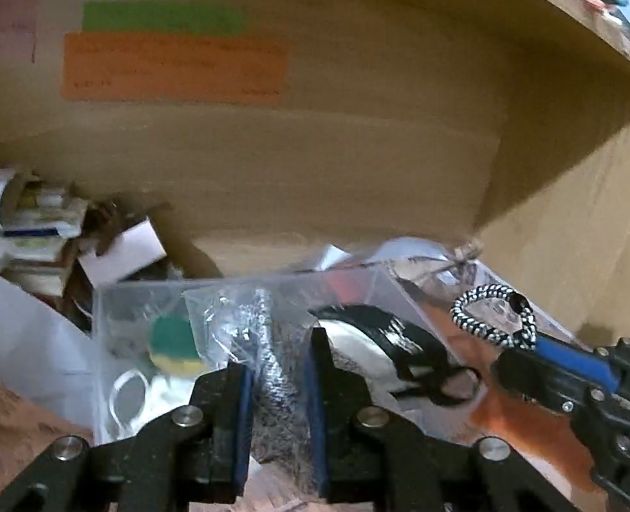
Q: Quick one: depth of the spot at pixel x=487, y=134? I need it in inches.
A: 19
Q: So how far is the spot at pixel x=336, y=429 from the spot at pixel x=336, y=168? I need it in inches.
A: 14
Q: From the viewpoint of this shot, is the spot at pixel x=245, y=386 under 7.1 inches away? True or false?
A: true
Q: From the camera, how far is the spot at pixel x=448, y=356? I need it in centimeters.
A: 26
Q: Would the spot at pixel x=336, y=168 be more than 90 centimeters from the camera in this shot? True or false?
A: false
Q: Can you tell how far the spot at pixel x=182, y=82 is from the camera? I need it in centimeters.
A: 31
